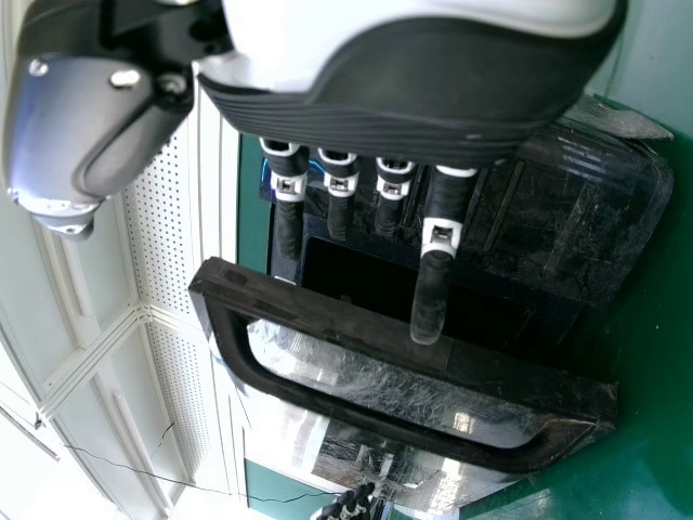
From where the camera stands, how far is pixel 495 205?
0.217 metres

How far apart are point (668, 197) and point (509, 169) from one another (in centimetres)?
9.3

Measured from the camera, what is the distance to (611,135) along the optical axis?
198 mm

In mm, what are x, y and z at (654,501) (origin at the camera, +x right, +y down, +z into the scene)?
(143, 127, 153)

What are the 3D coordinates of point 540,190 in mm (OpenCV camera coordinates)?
(88, -34, 206)

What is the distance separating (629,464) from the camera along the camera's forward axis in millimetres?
186

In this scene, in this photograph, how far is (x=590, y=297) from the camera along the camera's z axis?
0.753ft

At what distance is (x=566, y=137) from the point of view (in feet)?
0.639

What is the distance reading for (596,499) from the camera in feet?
0.670

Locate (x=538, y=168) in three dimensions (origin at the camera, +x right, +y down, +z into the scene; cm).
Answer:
(8.6, -4.5, 20.1)

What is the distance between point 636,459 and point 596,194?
0.496 feet

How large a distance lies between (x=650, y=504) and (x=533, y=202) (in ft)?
0.578

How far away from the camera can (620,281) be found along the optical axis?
0.717 feet

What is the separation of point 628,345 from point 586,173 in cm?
11.3

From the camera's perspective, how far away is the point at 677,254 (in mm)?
190

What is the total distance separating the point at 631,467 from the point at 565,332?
0.119 metres

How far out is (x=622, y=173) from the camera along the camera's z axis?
190 mm

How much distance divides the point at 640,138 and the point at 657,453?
17.8cm
